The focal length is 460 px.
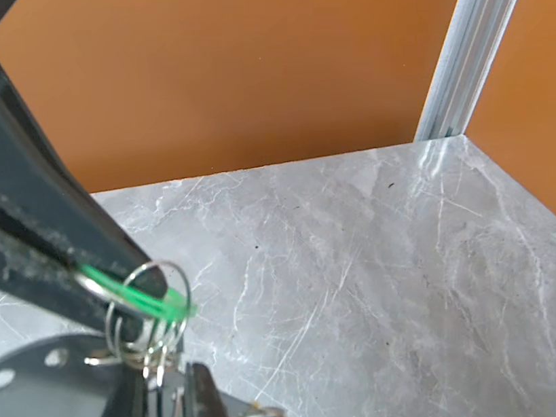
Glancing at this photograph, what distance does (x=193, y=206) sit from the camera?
21.82 inches

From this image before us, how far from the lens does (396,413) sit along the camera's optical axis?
0.433 m

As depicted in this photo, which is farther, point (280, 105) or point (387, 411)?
point (280, 105)

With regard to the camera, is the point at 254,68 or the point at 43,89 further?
the point at 254,68

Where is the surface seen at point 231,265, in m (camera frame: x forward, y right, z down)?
(0.505, -0.053, 0.055)

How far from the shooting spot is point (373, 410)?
0.432 metres

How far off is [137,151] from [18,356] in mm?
503

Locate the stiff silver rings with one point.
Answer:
[138, 336]

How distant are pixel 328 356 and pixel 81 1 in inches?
15.77

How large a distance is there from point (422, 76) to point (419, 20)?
0.084 m

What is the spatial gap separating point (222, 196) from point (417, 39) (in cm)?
31.6

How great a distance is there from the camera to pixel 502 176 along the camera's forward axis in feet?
2.174

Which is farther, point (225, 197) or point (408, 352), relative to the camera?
point (225, 197)

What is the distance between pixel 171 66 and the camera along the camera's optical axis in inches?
20.19

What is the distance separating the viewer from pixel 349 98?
25.52 inches

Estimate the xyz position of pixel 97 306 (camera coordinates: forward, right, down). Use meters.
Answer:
(0.081, -0.033, 0.017)

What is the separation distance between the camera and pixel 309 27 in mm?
551

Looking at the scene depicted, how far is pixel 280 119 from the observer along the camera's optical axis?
2.055ft
